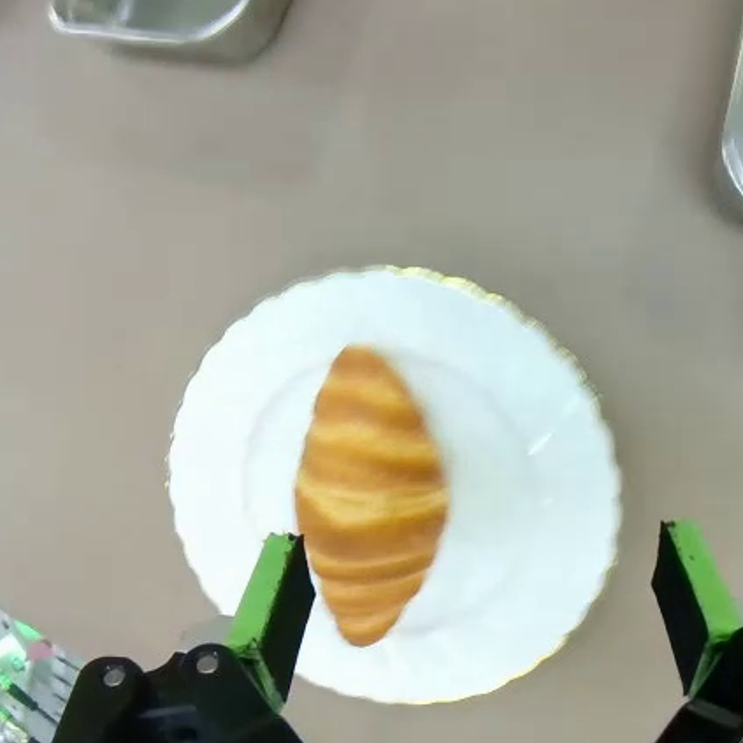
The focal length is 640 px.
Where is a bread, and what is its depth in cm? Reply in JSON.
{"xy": [366, 490], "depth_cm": 26.8}
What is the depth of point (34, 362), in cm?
32.2
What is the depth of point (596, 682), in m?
0.310
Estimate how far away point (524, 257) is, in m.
0.290
